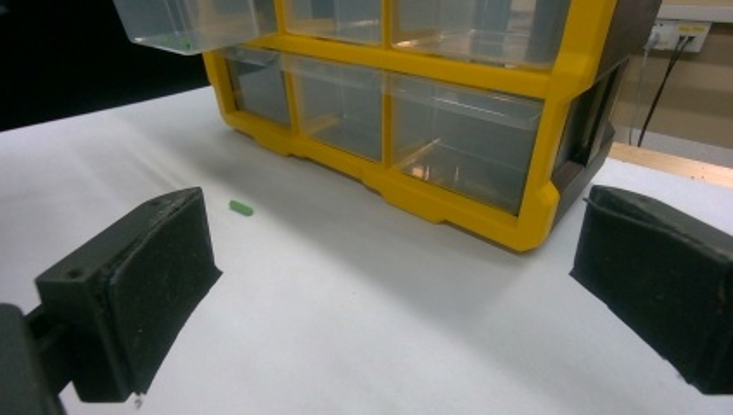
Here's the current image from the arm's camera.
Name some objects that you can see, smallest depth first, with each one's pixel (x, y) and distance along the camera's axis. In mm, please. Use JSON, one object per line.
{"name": "yellow storage drawer cabinet", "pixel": [484, 118], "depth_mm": 228}
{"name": "small green object", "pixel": [237, 206], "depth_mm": 322}
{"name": "white power outlet", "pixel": [666, 33], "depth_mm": 1482}

